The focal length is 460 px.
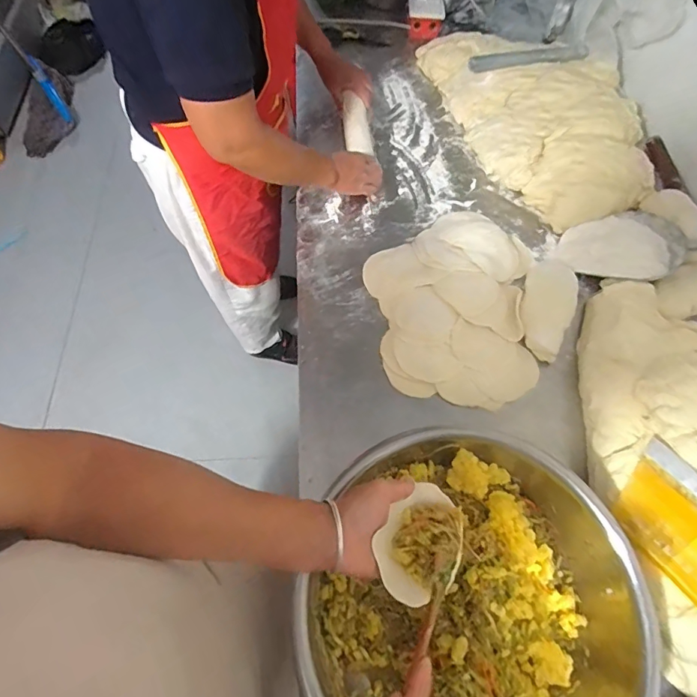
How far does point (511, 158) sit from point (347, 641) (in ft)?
2.948

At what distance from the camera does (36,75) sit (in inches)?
71.40

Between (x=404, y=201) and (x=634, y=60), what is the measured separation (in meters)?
0.724

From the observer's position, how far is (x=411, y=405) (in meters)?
0.728

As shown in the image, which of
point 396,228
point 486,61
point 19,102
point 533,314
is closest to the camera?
point 533,314

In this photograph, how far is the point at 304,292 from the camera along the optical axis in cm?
80.2

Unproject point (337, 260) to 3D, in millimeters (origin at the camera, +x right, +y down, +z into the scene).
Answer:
(-20, -162, 841)

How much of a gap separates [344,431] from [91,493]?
1.388 feet

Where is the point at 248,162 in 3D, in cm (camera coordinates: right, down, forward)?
(-14.5, -27.0, 66.2)

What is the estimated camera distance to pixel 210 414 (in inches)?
68.75

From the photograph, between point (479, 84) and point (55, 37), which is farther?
point (55, 37)

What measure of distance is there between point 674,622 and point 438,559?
0.347 m

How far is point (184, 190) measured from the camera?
0.843 m

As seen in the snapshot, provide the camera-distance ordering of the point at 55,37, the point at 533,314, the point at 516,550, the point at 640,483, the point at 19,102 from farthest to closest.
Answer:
1. the point at 55,37
2. the point at 19,102
3. the point at 533,314
4. the point at 640,483
5. the point at 516,550

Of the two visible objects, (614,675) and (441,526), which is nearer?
(441,526)

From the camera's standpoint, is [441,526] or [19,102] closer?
[441,526]

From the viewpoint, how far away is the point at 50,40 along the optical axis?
2052mm

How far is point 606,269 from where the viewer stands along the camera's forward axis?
2.788ft

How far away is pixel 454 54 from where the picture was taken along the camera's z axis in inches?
41.27

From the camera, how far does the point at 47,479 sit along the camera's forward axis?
0.984 feet

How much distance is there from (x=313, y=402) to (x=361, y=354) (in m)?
0.112

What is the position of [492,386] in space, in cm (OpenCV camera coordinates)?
(23.1, 6.1, 73.7)

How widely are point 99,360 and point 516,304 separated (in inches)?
65.60
